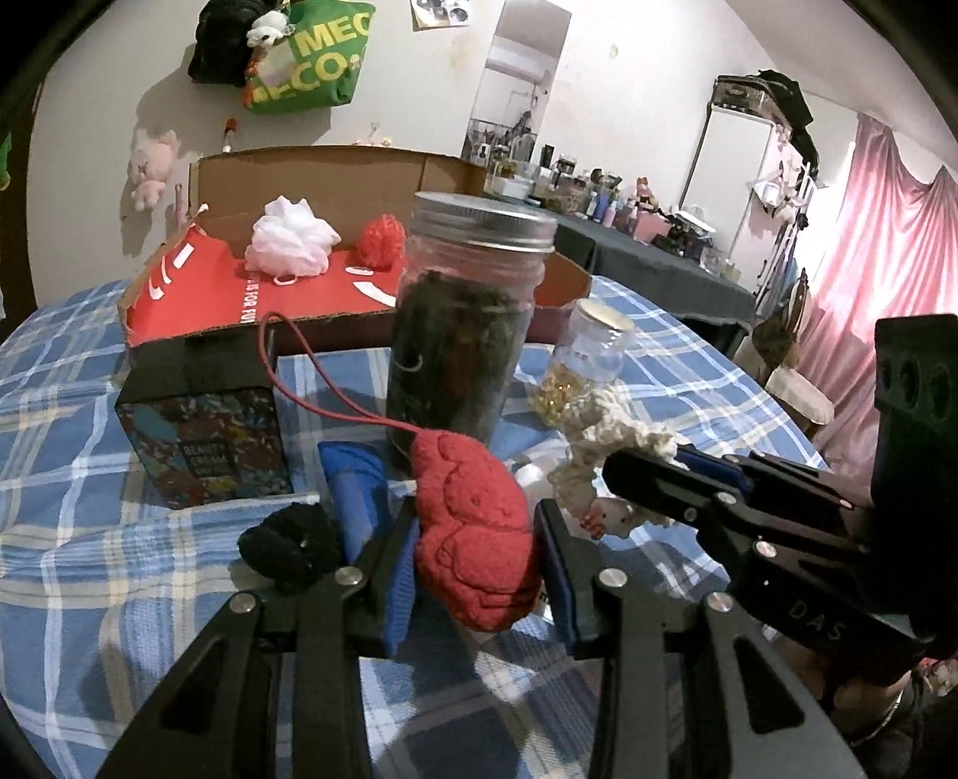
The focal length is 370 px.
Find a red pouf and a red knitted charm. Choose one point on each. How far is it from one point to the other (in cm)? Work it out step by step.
Red pouf: pixel (381, 240), depth ≈ 35.5 cm
Red knitted charm: pixel (473, 528), depth ≈ 9.9 cm
Gap across the image ≈ 24.4 cm
Depth gap = 35.5 - 9.9 = 25.6 cm
Straight-line distance = √(gap across the image² + depth gap²) = √(24.4² + 25.6²) = 35.4 cm
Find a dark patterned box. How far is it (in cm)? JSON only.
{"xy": [204, 438], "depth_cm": 11.0}
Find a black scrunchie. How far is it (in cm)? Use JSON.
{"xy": [291, 540], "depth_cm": 10.6}
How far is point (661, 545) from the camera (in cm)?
17.4
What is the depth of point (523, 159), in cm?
118.1
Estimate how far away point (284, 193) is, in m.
0.326
